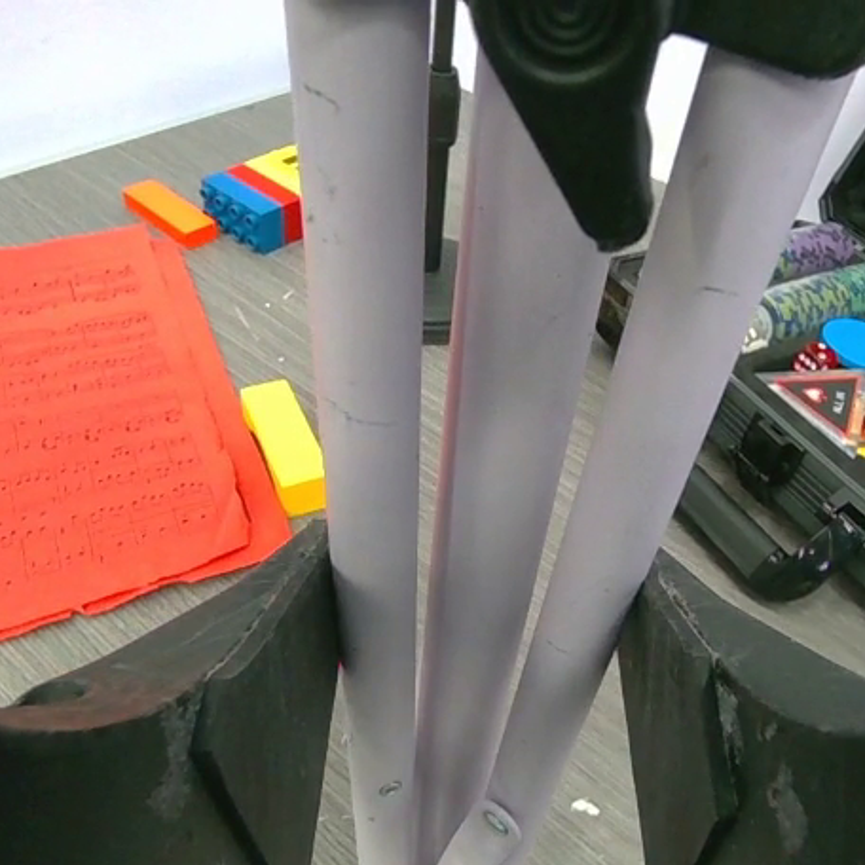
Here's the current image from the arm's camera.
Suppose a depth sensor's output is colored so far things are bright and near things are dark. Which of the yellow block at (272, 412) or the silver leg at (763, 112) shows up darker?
the silver leg
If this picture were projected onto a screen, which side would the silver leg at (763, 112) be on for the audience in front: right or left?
right
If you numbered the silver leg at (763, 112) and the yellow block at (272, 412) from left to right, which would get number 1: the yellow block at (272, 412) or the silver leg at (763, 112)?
the yellow block
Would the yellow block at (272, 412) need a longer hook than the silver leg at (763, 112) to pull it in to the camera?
yes
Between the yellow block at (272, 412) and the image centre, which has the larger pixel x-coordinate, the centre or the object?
the centre
